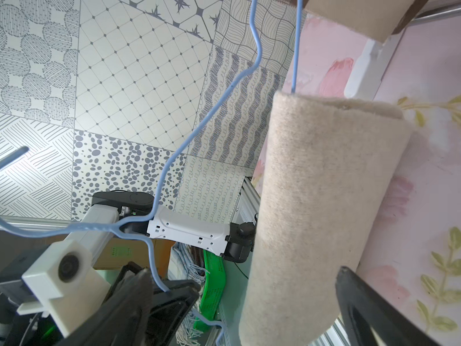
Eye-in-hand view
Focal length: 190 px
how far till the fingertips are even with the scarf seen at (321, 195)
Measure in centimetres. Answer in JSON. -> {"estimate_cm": 8.6}
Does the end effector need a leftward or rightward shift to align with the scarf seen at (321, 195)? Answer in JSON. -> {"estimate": "right"}
